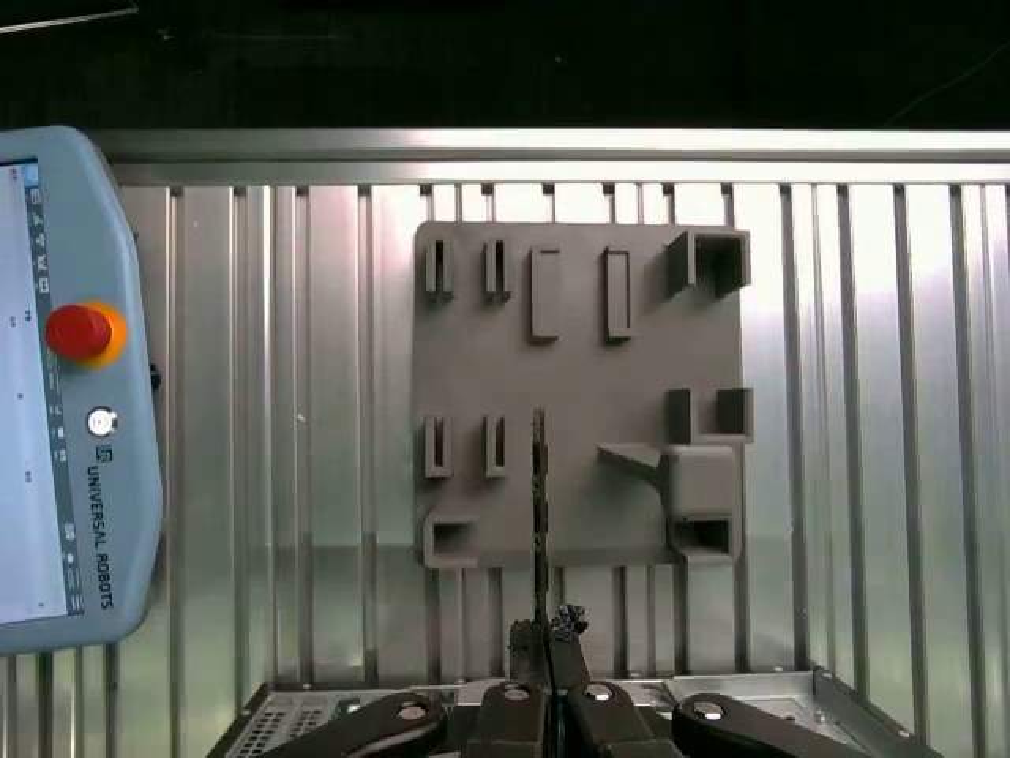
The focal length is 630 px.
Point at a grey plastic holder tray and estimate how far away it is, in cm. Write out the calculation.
Pixel: (605, 324)
Endpoints: (583, 225), (583, 564)
Apparent size = 564 - 225 = 339 px
True size ≈ 21.5 cm
Distance from the camera = focal length × true size / apparent size = 630 × 21.5 / 339 = 40.0 cm
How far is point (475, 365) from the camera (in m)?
0.395
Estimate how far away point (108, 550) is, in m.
0.346
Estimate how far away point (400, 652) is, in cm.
39.1
